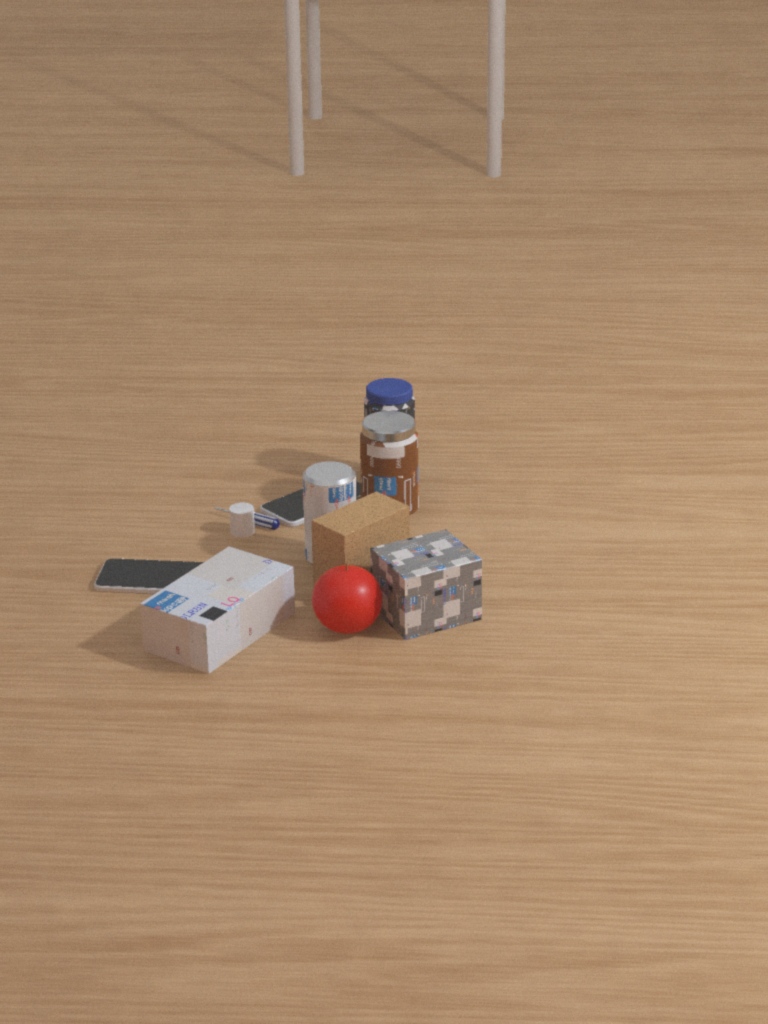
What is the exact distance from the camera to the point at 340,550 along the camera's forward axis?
2.56m

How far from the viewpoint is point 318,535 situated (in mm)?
2580

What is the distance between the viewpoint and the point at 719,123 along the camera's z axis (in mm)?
4377

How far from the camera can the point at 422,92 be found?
4613mm

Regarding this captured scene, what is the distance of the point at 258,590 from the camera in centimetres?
249.3

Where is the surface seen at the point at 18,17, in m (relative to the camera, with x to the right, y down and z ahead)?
(-0.904, -1.224, 5.263)

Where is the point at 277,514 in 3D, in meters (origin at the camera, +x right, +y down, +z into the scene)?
(-0.140, 0.003, 2.792)

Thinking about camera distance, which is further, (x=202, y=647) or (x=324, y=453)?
(x=324, y=453)

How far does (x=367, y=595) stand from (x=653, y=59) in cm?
267.4

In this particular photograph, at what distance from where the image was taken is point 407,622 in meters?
2.50

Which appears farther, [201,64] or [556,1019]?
[201,64]

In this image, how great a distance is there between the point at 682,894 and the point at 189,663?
26.63 inches

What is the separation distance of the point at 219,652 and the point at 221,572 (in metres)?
0.12

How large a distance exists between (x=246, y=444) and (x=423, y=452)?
25.2 centimetres

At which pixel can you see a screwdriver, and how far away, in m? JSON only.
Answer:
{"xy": [261, 520], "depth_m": 2.769}

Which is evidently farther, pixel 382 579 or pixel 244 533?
pixel 244 533

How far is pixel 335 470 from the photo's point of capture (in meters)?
2.65

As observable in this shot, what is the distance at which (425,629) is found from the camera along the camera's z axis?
251.8 centimetres
